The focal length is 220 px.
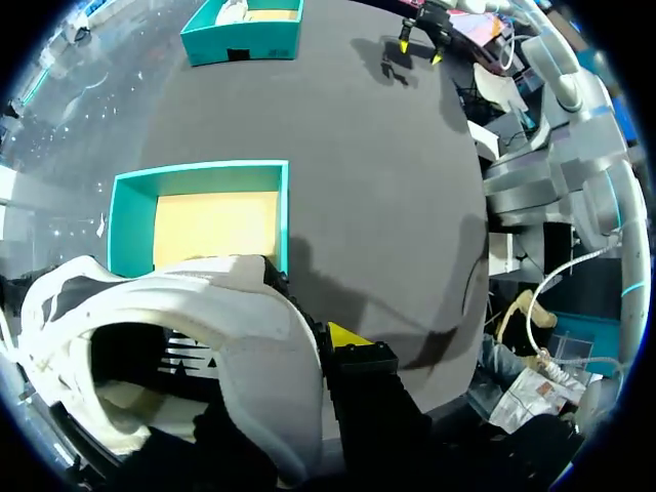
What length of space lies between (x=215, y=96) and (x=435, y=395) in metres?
1.029

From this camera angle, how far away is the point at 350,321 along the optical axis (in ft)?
1.430

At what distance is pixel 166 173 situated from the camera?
25.4 centimetres

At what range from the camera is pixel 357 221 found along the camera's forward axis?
44.7 centimetres

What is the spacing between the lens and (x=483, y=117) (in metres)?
1.595

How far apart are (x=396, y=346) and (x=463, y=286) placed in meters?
0.258

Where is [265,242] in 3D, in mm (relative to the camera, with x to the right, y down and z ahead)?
(-104, -5, 402)

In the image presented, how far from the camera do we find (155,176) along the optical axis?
25.3 cm

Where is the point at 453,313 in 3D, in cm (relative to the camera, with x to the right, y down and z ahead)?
(36.4, 18.6, 49.5)

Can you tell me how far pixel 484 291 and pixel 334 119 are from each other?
0.653m

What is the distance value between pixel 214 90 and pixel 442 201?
649 mm

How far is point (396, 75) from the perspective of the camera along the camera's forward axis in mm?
496

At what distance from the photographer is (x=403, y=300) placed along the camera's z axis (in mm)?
463

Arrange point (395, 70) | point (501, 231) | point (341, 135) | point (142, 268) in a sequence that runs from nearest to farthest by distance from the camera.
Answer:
point (142, 268) → point (341, 135) → point (395, 70) → point (501, 231)

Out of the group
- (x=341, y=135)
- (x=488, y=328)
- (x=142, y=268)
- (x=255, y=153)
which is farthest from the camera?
(x=488, y=328)

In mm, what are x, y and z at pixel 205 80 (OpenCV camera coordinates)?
(-301, -430, 382)

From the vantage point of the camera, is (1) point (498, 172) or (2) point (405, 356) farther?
(1) point (498, 172)

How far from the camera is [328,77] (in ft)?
1.475

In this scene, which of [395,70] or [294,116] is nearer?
[294,116]

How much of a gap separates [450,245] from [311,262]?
1.206 feet

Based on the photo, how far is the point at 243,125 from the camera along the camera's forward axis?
40.4 cm

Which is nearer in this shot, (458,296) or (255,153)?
(255,153)

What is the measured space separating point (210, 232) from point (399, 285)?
16.28 inches
